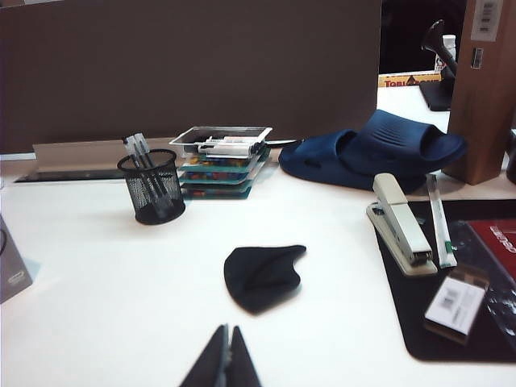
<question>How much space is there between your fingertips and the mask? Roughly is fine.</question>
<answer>354 mm.</answer>
